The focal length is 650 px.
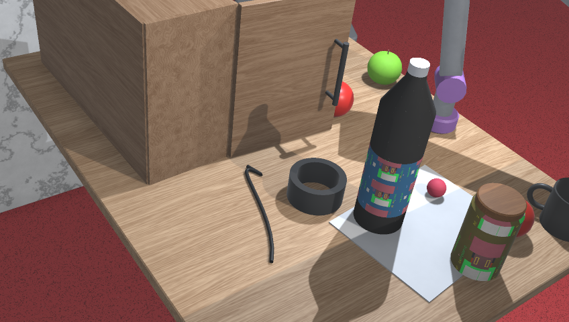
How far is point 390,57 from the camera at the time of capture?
1465mm

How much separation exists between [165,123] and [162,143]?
0.04m

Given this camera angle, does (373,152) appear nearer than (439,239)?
Yes

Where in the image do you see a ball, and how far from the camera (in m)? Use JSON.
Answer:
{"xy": [436, 188], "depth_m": 1.183}

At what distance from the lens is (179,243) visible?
1.05 metres

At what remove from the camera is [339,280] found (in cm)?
102.5

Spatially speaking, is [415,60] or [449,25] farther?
[449,25]

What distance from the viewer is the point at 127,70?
105.7cm

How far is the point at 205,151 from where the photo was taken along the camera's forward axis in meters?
1.19

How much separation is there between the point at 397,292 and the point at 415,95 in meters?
0.31

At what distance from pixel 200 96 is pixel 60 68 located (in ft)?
1.30

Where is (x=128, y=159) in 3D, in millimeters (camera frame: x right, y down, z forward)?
(-283, -2, 1185)

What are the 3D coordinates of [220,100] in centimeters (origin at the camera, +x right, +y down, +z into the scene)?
(-11.2, -10.6, 114.2)

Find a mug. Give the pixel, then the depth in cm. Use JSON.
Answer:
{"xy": [553, 208], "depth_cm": 114.5}

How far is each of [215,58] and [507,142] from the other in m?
2.06

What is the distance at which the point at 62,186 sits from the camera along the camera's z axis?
7.420 ft

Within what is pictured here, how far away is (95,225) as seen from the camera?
7.148 feet

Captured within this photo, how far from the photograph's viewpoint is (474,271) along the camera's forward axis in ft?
3.40

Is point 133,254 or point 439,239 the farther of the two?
point 439,239
